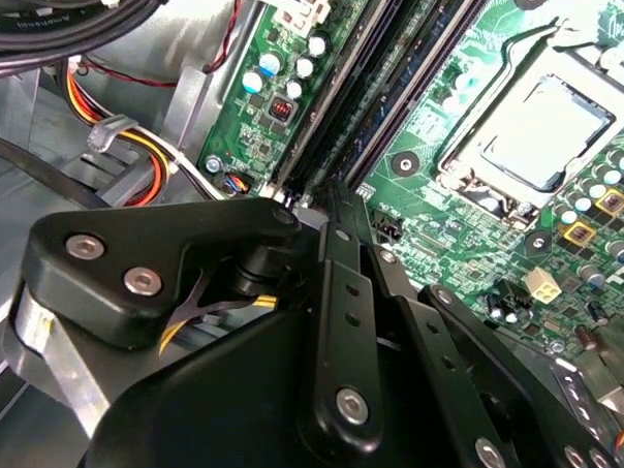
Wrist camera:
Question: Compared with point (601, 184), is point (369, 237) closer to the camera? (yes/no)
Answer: yes

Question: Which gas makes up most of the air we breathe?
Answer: Nitrogen

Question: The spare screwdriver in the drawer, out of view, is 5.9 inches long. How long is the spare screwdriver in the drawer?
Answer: 5.9 inches

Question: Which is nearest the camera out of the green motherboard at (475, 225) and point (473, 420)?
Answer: Looks like point (473, 420).

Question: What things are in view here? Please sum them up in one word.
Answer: Electronics

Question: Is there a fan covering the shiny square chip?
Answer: No, it's uncovered

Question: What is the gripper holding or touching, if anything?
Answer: Unclear, but its tips are at the memory slots

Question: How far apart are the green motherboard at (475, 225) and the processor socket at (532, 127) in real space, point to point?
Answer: Somewhere around 5.0 centimeters.

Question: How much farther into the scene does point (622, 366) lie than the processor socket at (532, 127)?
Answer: By about 3.8 centimeters.

